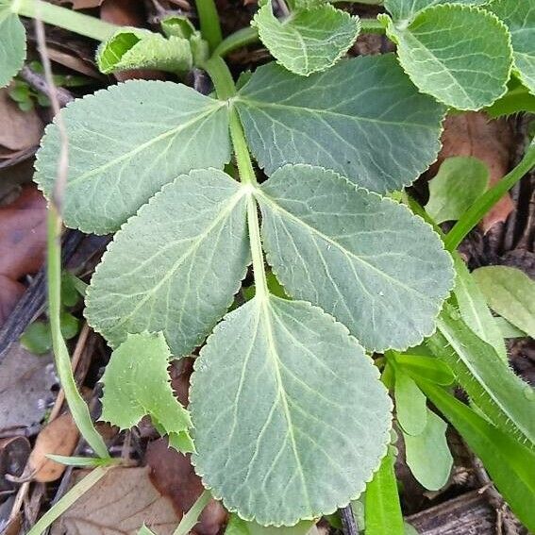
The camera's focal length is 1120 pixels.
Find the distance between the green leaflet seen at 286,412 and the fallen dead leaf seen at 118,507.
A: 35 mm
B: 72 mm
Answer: B
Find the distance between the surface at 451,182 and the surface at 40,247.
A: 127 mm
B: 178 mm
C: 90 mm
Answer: A
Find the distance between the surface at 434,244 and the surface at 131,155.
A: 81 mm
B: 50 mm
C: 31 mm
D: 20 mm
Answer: A
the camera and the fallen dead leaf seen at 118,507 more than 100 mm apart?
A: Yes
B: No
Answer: A
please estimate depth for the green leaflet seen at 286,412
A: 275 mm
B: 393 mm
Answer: A
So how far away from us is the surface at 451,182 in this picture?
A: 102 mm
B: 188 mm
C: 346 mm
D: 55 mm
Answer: C
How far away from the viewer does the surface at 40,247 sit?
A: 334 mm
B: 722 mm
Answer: A
